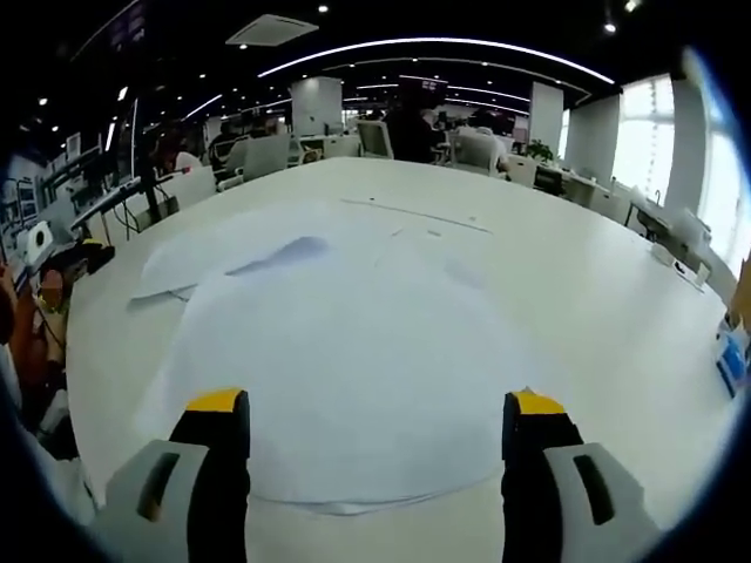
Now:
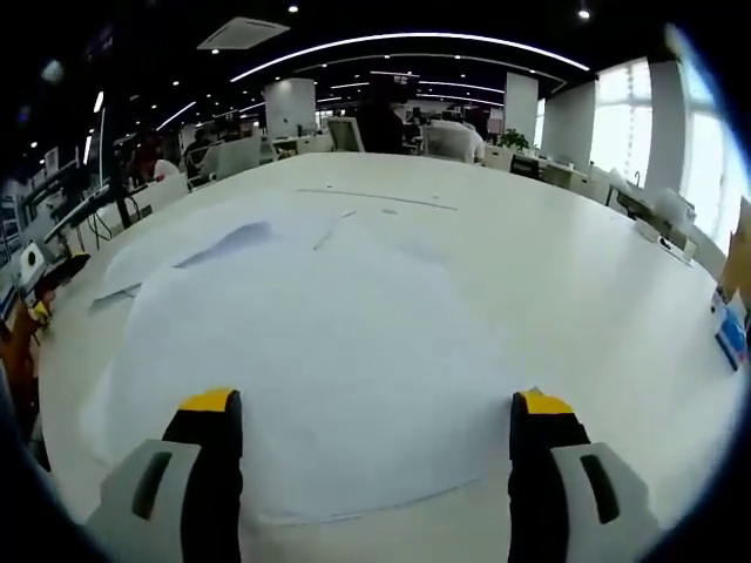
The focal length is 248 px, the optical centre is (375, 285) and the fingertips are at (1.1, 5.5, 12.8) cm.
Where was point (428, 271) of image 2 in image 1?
[473, 294]
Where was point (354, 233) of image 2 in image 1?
[403, 253]
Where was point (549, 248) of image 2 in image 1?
[573, 273]
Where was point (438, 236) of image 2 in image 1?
[478, 260]
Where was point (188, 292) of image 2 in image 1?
[245, 300]
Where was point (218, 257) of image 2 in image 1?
[271, 267]
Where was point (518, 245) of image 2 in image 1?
[546, 271]
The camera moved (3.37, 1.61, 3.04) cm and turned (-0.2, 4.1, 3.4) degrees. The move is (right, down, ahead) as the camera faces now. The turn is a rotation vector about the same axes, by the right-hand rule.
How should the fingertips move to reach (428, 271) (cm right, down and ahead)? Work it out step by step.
Match in image 1: (473, 294)
Lens distortion: too large to triangulate
Estimated depth: about 20.9 cm
Right of the camera = (x - centre x) * depth / focal length = (428 - 375) * 20.9 / 248 = 4.5 cm
Down from the camera = (y - centre y) * depth / focal length = (271 - 285) * 20.9 / 248 = -1.2 cm
Offset = (right, down, depth) - fingertips = (4.5, -1.2, 20.9) - (1.1, 5.5, 12.8) = (3.4, -6.7, 8.1) cm
If I closed now, would that point be between the fingertips? no
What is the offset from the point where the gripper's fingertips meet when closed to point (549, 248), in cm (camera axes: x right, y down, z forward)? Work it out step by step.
Match in image 1: (573, 273)
Lens distortion: too large to triangulate
Estimated depth: about 25.7 cm
Right of the camera: about 22.2 cm
Down from the camera: about -4.7 cm
Offset = (right, down, depth) - fingertips = (22.2, -4.7, 25.7) - (1.1, 5.5, 12.8) = (21.1, -10.2, 12.9) cm
If I closed now, would that point be between the fingertips? no
